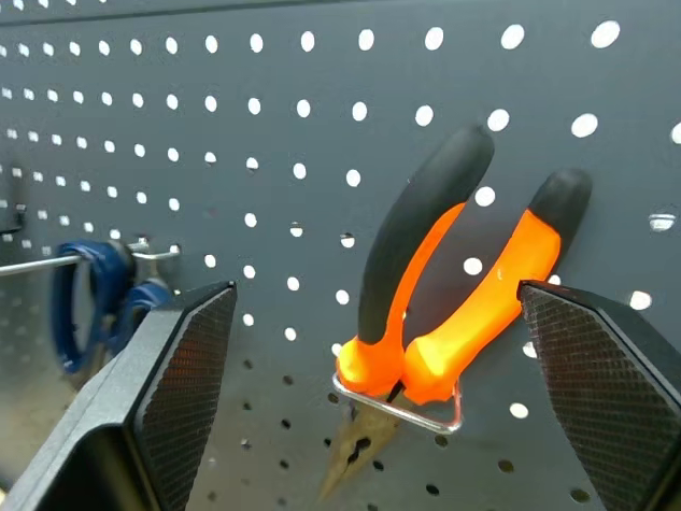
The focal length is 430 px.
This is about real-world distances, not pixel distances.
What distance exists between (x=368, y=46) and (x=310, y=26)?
2.6 cm

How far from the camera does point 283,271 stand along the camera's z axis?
0.19 m

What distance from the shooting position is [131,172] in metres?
0.21

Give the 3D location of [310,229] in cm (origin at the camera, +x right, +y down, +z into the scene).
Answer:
(-1.3, -1.1, 18.2)

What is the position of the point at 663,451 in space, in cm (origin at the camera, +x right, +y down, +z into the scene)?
(4.8, 2.9, 6.3)

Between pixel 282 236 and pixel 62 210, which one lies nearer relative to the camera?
pixel 282 236

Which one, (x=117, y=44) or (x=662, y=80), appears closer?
(x=662, y=80)

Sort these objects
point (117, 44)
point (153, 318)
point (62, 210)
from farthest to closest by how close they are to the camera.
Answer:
point (62, 210) > point (117, 44) > point (153, 318)

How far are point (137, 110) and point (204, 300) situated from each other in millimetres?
161

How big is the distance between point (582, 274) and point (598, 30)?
76 mm

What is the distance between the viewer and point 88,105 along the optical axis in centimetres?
21.9

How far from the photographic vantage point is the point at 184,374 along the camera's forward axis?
0.07 m

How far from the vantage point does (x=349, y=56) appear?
160mm

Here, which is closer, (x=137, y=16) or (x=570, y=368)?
(x=570, y=368)

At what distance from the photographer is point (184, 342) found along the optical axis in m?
0.07

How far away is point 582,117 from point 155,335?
5.42 inches

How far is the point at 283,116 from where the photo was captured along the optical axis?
17.6cm

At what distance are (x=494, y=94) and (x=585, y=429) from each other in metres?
0.11

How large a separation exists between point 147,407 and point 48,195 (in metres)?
0.24

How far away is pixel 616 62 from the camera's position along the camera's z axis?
128 mm

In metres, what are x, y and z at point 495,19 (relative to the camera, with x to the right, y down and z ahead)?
(0.051, -0.077, 0.138)

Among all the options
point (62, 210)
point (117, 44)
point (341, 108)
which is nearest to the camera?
point (341, 108)

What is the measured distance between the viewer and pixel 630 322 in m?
0.08
